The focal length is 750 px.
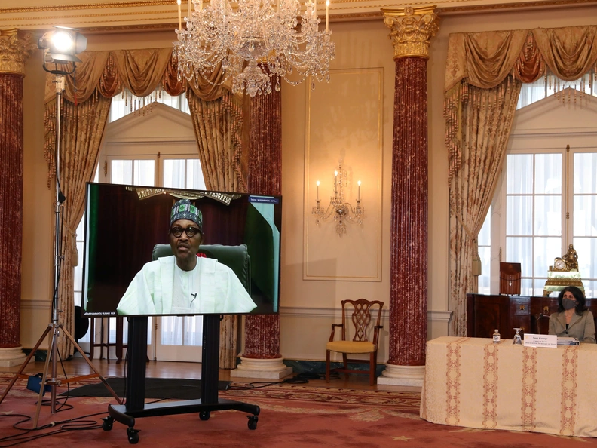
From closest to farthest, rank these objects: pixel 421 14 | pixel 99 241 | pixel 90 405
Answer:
pixel 99 241, pixel 90 405, pixel 421 14

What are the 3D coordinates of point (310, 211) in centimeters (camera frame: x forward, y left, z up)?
(953, -15, 16)

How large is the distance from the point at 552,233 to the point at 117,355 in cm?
585

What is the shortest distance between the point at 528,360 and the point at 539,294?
10.0 feet

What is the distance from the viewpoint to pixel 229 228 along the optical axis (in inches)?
257

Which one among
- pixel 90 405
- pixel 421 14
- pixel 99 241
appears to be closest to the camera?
pixel 99 241

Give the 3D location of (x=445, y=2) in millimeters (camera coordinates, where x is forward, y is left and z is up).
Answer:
(8897, -1726, 2605)

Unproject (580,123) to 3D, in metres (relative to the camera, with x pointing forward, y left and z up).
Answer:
(9.10, -3.39, 1.21)

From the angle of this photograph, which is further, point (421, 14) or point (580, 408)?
point (421, 14)

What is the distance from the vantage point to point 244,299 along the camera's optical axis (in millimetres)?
6552

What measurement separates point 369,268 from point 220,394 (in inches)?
103

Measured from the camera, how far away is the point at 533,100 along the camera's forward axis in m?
9.25

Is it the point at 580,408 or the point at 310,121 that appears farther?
the point at 310,121

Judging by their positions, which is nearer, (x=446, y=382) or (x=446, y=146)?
(x=446, y=382)

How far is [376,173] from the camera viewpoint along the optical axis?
30.7 feet

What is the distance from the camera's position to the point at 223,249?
645 centimetres

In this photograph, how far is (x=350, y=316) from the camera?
939 cm

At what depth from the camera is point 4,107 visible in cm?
992

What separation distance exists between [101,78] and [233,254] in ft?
15.1

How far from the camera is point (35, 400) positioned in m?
7.33

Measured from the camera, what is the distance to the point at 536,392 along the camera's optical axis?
617cm

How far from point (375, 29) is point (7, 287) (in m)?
5.82

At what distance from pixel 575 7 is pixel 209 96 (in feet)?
14.9
